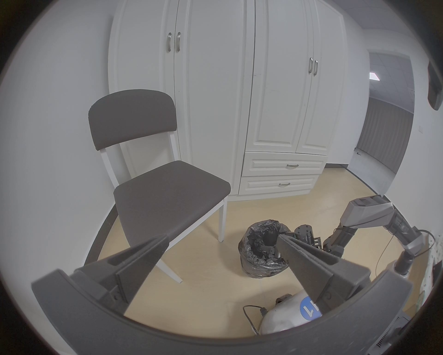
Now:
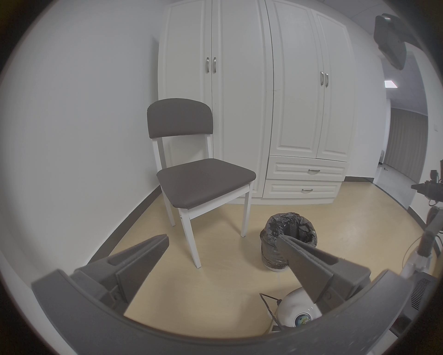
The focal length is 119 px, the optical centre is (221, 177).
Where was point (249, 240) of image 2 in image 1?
[228, 244]
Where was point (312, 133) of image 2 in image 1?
[294, 126]
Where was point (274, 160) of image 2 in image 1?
[251, 156]
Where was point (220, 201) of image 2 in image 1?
[190, 228]
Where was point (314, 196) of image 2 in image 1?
[291, 189]
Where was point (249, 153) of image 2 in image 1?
[222, 150]
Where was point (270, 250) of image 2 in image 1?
[250, 267]
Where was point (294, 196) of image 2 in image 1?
[271, 190]
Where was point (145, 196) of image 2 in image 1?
[112, 205]
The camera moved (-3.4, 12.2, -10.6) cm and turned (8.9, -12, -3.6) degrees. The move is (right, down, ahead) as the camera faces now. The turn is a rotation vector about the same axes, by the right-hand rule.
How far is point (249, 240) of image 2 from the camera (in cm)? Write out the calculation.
Match in image 1: (228, 244)
Lens distortion: too large to triangulate
Depth by eye: about 68.5 cm
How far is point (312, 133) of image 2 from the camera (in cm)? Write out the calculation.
Match in image 1: (294, 126)
Lens distortion: too large to triangulate
Depth by eye: about 70.6 cm
